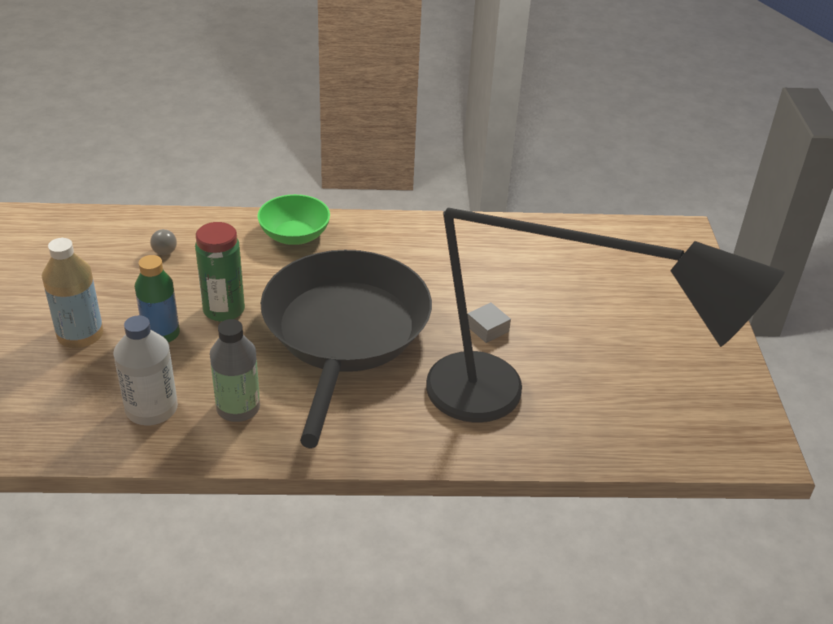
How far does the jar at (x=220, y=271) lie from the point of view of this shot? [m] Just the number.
1.43
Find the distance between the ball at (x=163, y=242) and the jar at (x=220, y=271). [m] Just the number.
0.19
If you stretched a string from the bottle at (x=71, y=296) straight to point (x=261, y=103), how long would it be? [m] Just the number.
2.30
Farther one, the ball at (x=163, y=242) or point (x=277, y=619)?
point (x=277, y=619)
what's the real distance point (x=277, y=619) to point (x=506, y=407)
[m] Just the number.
0.92
